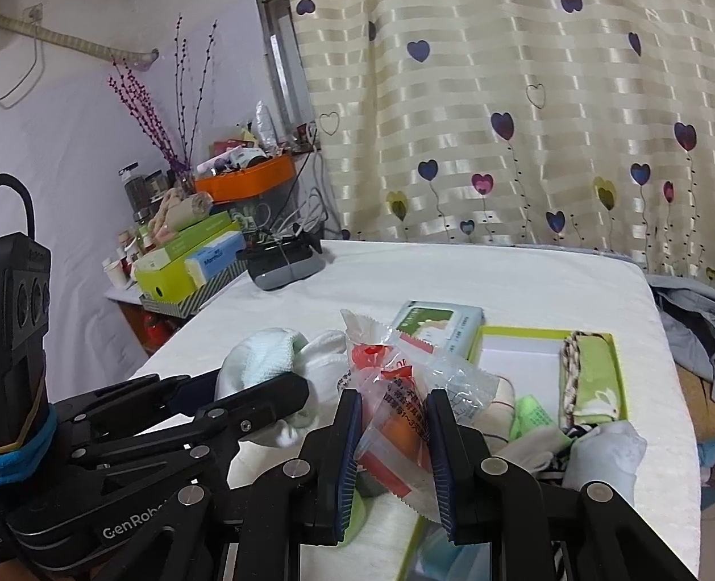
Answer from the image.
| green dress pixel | not visible |
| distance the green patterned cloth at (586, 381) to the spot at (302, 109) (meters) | 1.02 |
